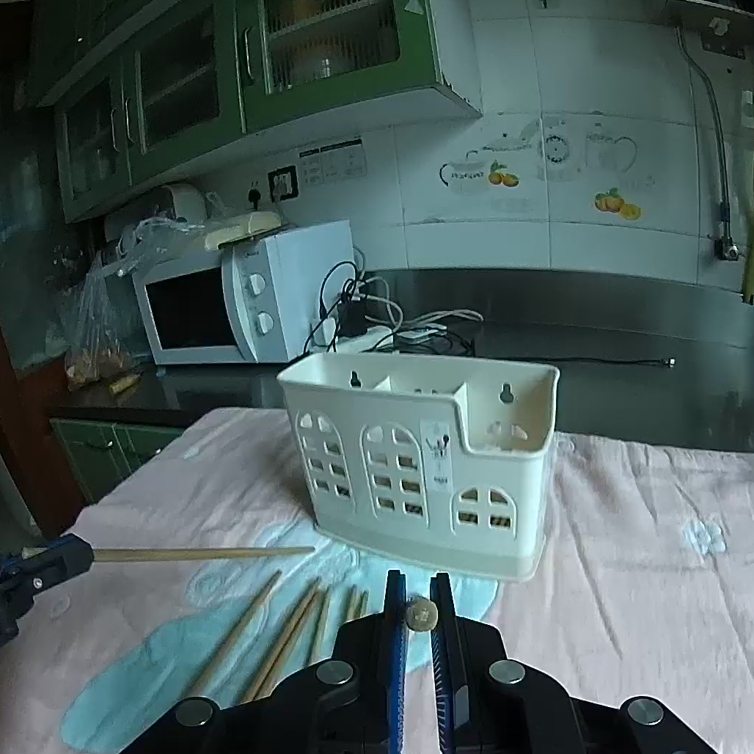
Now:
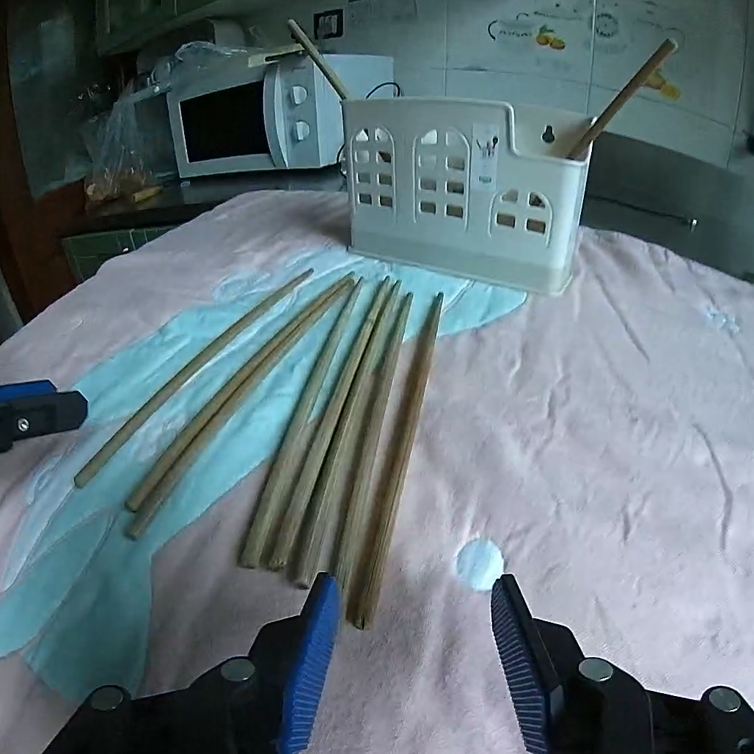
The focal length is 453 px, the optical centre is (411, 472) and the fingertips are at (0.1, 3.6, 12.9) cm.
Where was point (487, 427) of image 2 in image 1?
out of view
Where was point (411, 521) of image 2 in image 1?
out of view
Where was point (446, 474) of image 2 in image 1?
out of view
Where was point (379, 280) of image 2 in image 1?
[347, 586]
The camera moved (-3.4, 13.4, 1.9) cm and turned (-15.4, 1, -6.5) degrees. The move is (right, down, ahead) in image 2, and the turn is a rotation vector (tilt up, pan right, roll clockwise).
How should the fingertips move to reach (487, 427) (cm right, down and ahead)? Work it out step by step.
Match in image 1: out of view, so can't triangulate
Estimated depth ~ 21.2 cm
Right of the camera = (x - centre x) * depth / focal length = (487 - 411) * 21.2 / 453 = 3.6 cm
Down from the camera = (y - centre y) * depth / focal length = (427 - 472) * 21.2 / 453 = -2.1 cm
From the fingertips = (right, down, depth) - fingertips = (3.6, -2.1, 21.2) - (0.1, 3.6, 12.9) = (3.5, -5.7, 8.3) cm
Between the fingers? no
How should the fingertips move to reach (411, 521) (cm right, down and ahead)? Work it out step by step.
Match in image 1: out of view, so can't triangulate
Estimated depth ~ 18.0 cm
Right of the camera = (x - centre x) * depth / focal length = (411 - 411) * 18.0 / 453 = 0.0 cm
Down from the camera = (y - centre y) * depth / focal length = (521 - 472) * 18.0 / 453 = 1.9 cm
From the fingertips = (right, down, depth) - fingertips = (0.0, 1.9, 18.0) - (0.1, 3.6, 12.9) = (-0.1, -1.7, 5.1) cm
Between the fingers? no
